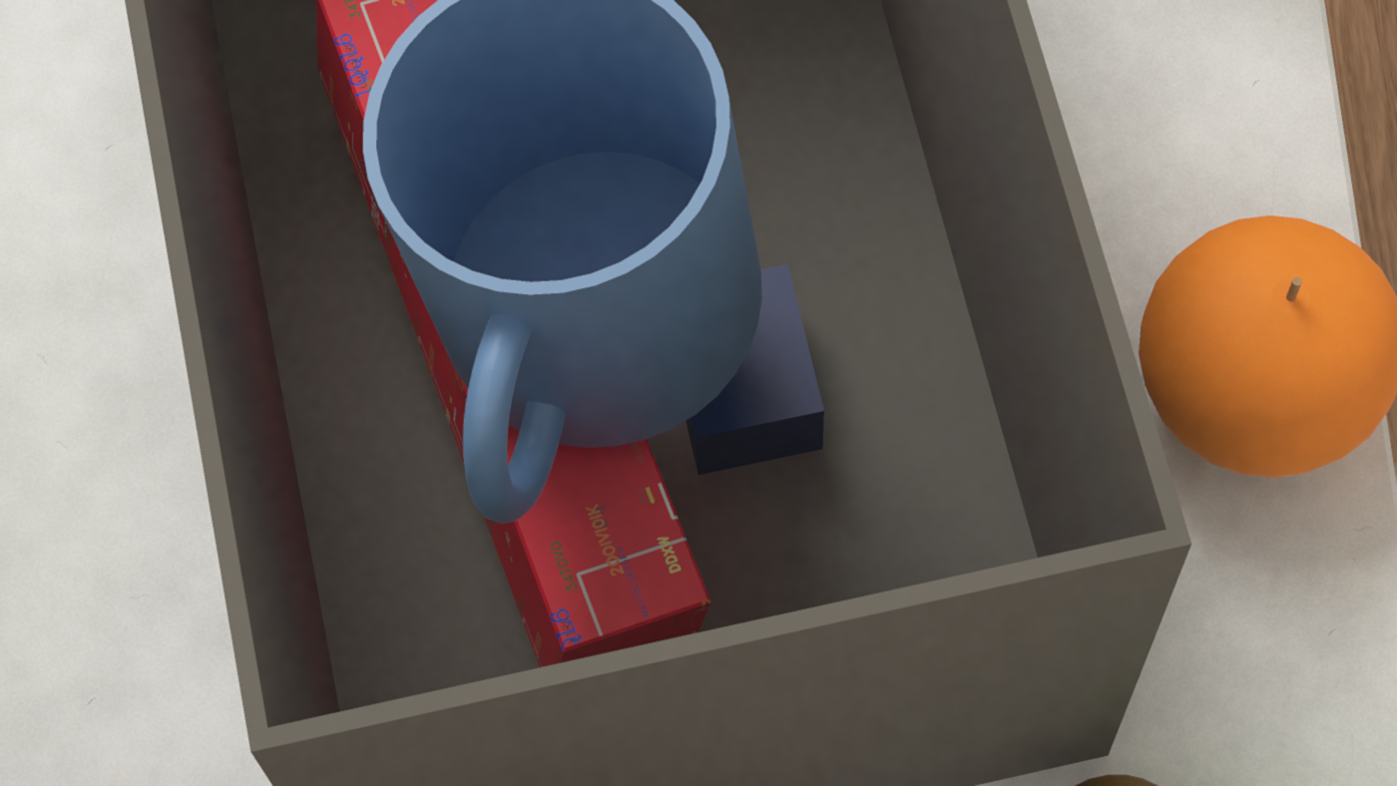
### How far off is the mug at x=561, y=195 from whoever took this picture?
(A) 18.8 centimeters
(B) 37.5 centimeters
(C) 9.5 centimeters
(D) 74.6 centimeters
D

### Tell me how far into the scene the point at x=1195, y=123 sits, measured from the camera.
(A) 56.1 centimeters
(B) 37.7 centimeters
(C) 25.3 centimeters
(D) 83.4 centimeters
D

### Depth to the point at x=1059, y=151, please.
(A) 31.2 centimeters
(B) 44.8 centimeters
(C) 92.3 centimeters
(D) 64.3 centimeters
D

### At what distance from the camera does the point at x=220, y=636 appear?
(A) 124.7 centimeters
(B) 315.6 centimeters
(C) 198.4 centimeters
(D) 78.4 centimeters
D

